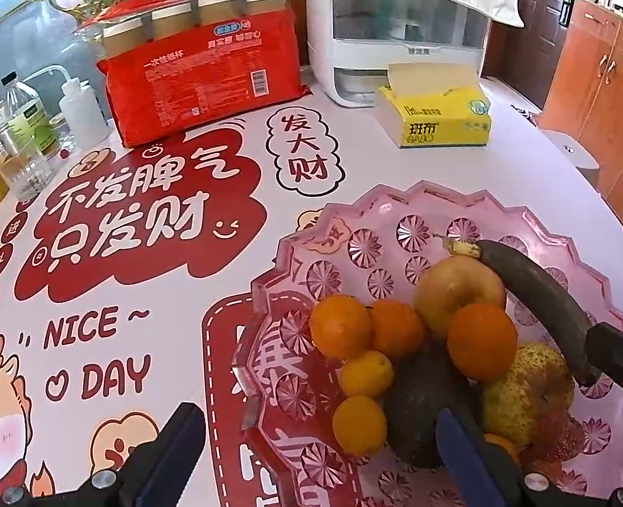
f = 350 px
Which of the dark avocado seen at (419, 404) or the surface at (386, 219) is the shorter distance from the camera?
The dark avocado seen at (419, 404).
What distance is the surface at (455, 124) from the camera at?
39.6cm.
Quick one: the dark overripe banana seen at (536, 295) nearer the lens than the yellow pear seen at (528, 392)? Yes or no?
No.
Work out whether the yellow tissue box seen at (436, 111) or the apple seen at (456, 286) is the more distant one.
The yellow tissue box.
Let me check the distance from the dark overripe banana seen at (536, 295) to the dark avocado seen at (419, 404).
11.8cm.
